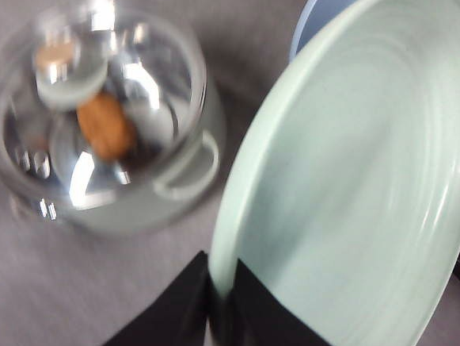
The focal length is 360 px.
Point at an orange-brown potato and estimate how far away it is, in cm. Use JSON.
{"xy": [105, 125], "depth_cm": 38.5}
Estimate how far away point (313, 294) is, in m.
0.167
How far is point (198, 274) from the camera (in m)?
0.104
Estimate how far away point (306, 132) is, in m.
0.136
